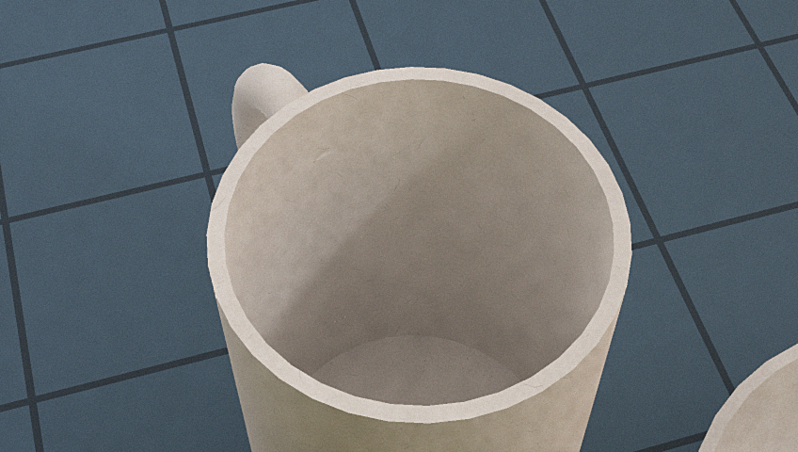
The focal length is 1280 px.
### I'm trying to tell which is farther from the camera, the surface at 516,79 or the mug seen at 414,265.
the surface at 516,79

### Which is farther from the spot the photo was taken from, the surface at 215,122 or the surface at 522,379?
the surface at 215,122

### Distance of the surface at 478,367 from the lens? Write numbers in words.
three hundred seventeen millimetres

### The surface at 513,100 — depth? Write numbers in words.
two hundred thirty-seven millimetres

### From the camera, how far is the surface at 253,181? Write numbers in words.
two hundred thirty-five millimetres

